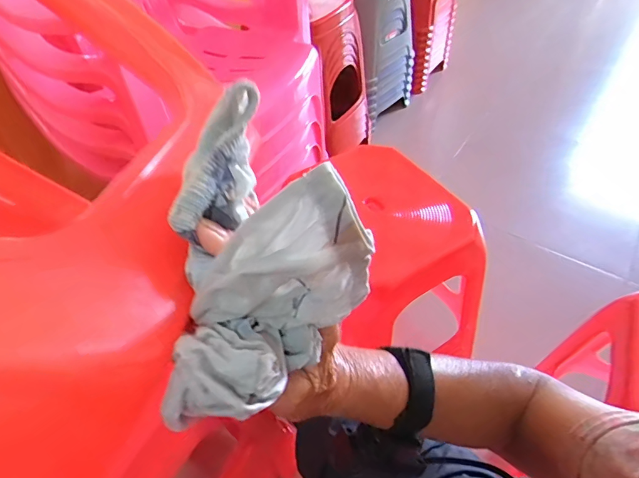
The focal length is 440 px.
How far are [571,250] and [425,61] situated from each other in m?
0.91

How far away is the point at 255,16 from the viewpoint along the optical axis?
94.1 cm

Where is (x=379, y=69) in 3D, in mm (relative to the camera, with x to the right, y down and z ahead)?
(208, -588, 1537)

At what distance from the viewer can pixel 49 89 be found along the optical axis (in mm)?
753

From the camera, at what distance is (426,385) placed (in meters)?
0.32

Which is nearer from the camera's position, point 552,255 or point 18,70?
point 18,70

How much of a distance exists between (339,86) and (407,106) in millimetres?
558

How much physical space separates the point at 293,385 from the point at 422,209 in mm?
594

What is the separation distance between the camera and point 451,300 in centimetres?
95.8

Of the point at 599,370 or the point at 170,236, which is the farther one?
the point at 599,370

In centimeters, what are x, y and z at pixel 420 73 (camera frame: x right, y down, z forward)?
(40.2, -66.3, 177.1)

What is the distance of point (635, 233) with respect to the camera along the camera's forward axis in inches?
56.37

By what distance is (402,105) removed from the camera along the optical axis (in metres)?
1.77

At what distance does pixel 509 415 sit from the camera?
338mm

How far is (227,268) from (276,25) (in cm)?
86.7

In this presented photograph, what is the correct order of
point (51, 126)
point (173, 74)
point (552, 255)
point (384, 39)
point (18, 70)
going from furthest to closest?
point (384, 39), point (552, 255), point (51, 126), point (18, 70), point (173, 74)

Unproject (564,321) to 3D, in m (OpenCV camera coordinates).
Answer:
(0.707, 0.238, 1.278)

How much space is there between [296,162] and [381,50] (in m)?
0.67

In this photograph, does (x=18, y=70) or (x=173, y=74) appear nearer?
(x=173, y=74)

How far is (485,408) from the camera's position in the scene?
33.6 centimetres

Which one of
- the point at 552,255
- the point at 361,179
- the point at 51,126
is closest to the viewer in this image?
the point at 51,126

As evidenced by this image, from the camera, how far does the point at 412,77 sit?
1.74 meters

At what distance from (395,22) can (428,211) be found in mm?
1019
